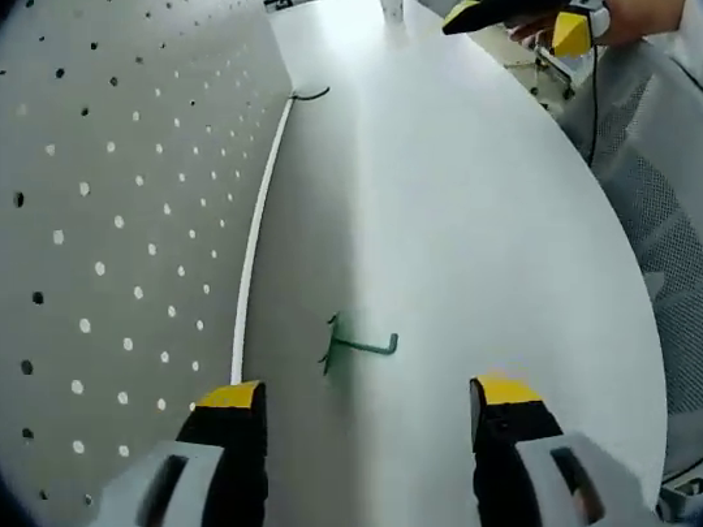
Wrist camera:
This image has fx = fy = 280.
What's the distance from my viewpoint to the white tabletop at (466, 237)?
I'd say 19.8 centimetres.
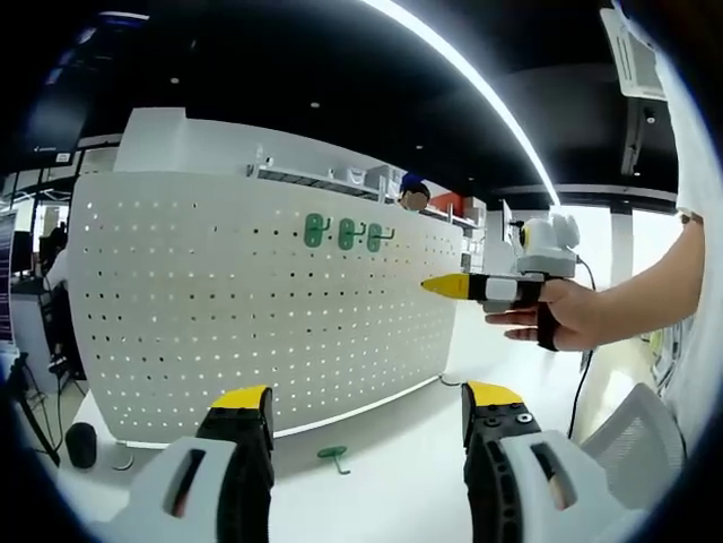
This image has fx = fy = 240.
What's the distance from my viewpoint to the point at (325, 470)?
I'd say 24.5 centimetres.
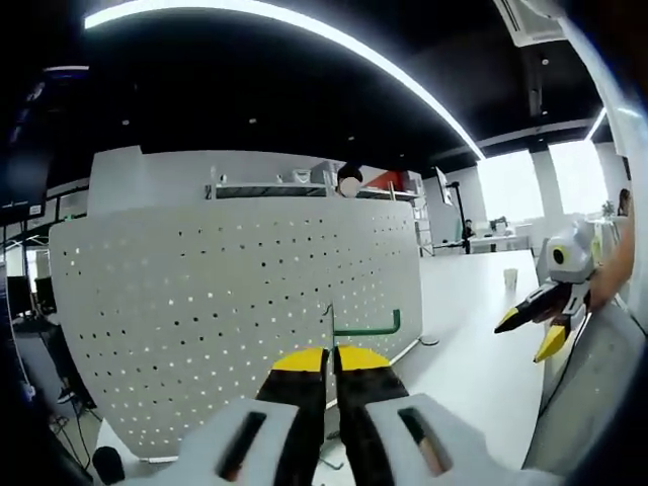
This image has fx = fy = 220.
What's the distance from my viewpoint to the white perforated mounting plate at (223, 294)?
I'd say 23.7 centimetres.
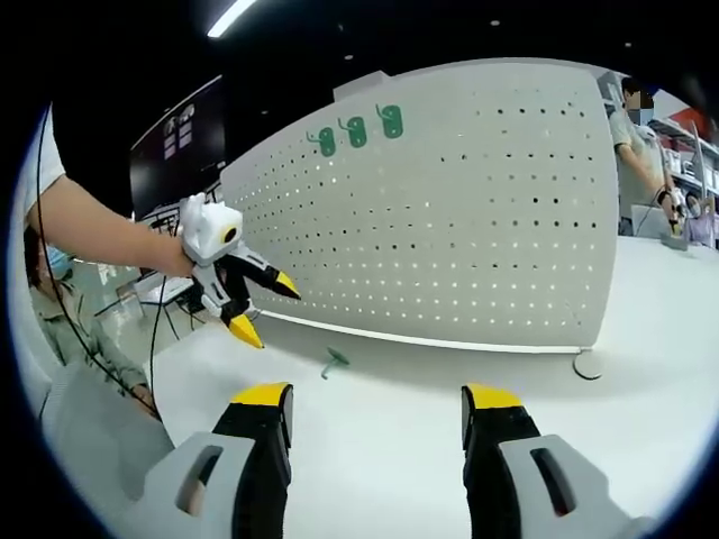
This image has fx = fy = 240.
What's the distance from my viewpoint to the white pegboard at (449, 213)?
I'd say 26.2 centimetres.
